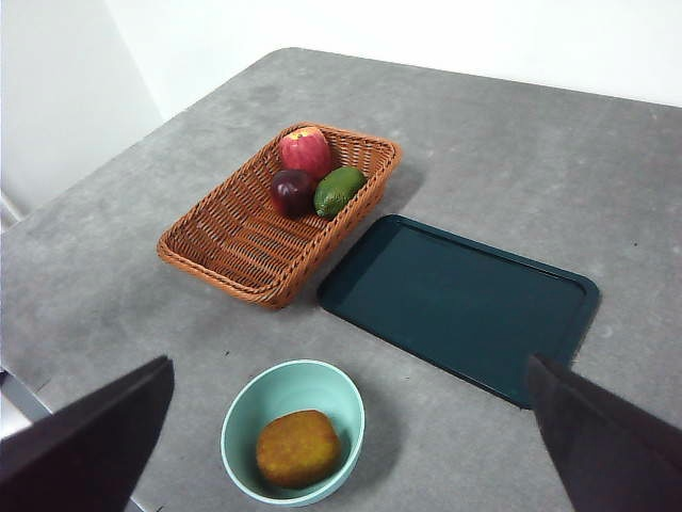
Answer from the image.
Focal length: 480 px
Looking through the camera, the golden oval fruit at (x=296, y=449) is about 39.2 centimeters away.
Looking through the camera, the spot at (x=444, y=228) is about 59.1 centimeters away.
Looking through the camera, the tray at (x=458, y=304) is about 50.8 centimeters away.
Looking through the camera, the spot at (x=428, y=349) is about 47.8 centimeters away.
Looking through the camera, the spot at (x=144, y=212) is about 72.2 centimeters away.
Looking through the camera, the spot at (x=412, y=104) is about 80.2 centimeters away.
